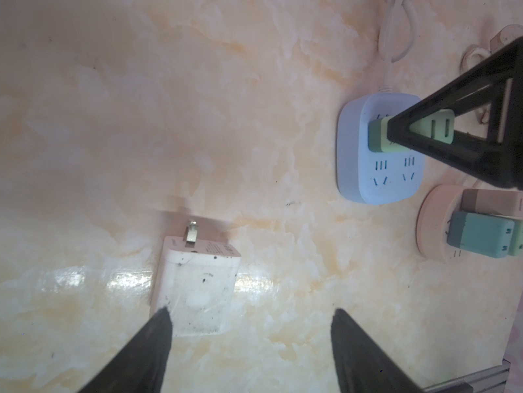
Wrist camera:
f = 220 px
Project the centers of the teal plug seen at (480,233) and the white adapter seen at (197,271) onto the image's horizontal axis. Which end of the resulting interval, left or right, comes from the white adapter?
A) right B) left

B) left

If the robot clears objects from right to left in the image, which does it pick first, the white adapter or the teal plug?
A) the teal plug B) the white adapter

A) the teal plug

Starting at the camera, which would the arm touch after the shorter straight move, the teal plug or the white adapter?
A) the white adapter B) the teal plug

A) the white adapter

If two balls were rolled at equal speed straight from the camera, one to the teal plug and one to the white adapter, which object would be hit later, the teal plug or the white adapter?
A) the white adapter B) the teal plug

B) the teal plug

